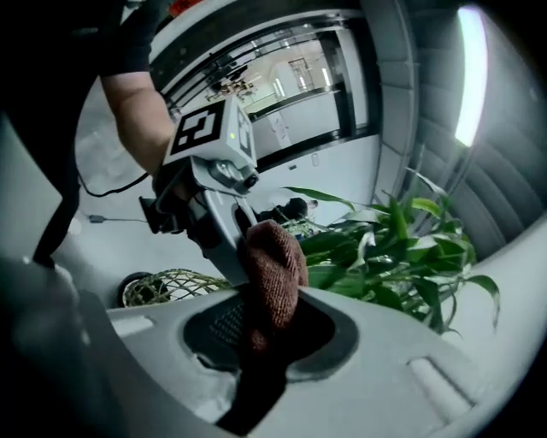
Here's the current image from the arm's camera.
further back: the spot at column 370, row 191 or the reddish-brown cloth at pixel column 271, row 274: the spot at column 370, row 191
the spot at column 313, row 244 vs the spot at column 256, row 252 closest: the spot at column 256, row 252
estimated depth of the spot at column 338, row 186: 2826 mm
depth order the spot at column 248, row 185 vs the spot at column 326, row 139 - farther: the spot at column 326, row 139
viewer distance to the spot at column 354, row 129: 1845 mm
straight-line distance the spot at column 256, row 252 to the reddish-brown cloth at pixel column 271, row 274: 20 mm
